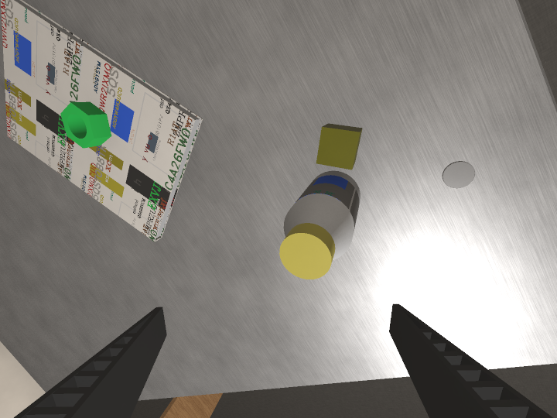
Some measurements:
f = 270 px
> How far off is the nut at pixel (x=92, y=121) from whoever took this picture? Measure in mm. No need to be exact.
263 millimetres
> what depth is the bottle at pixel (x=320, y=225) at
Measure in mm. No need to be exact.
156 millimetres
> Is the camera more than 100 millimetres away from the book at pixel (x=129, y=103)? Answer yes or no.
yes
> Identify the one closer to the camera: the point at (x=198, y=279) or the point at (x=495, y=288).
the point at (x=495, y=288)
